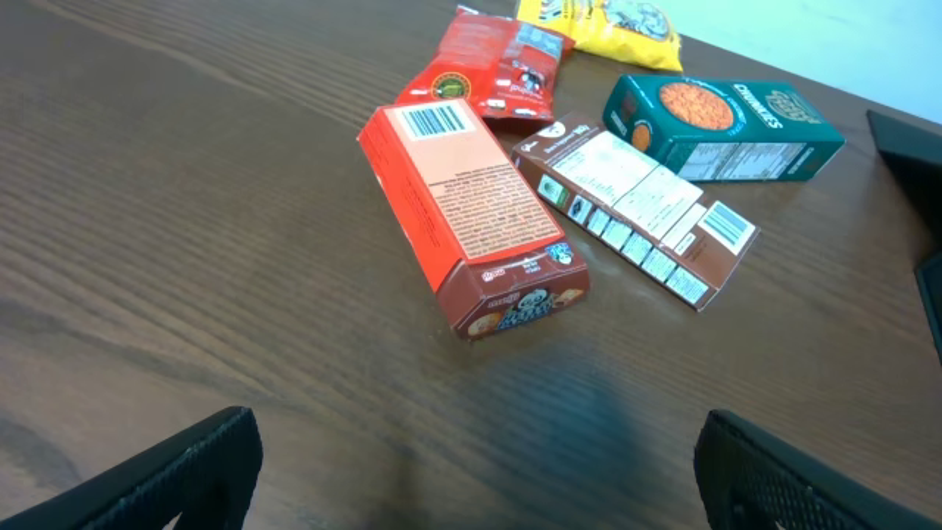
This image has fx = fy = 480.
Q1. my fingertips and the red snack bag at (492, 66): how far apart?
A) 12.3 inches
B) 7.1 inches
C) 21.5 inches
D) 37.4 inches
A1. A

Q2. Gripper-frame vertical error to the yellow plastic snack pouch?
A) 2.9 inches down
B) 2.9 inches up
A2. B

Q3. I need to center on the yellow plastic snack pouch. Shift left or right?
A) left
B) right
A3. B

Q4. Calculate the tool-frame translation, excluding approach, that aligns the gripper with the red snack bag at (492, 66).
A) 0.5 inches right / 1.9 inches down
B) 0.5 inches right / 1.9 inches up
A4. B

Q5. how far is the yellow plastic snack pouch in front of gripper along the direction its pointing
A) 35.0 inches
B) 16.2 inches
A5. B

